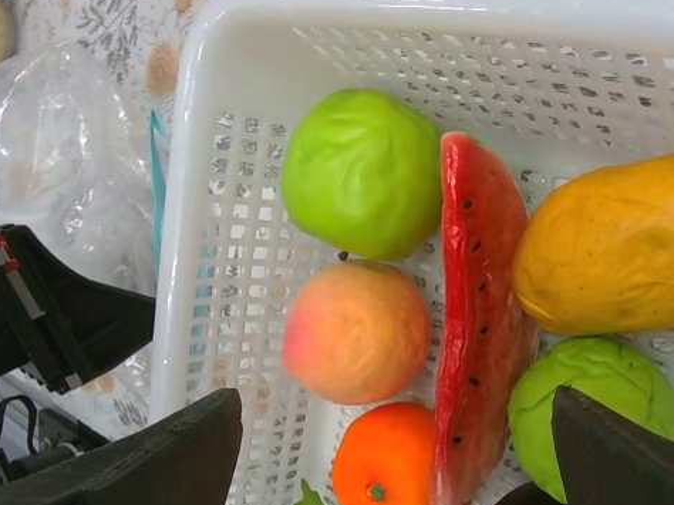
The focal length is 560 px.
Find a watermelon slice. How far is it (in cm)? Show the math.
Position in the image: (491, 336)
Edges: (482, 482), (491, 152)
Span in the image = √((491 − 482)² + (482 − 152)²) = 330 px
True span ≈ 13.9 cm
Depth = focal length × true span ÷ span in the image = 560 × 13.9 ÷ 330 = 23.6 cm
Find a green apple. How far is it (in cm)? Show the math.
Position in the image: (361, 182)
Edges: (361, 90), (361, 256)
Span in the image = 256 − 90 = 166 px
True span ≈ 7.1 cm
Depth = focal length × true span ÷ span in the image = 560 × 7.1 ÷ 166 = 24.0 cm
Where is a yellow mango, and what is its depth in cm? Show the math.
Position in the image: (633, 246)
Edges: (620, 165), (654, 328)
Span in the image = √((654 − 620)² + (328 − 165)²) = 167 px
True span ≈ 6.0 cm
Depth = focal length × true span ÷ span in the image = 560 × 6.0 ÷ 167 = 20.1 cm
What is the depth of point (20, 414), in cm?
65.5
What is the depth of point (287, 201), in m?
0.255
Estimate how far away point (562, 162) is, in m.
0.255
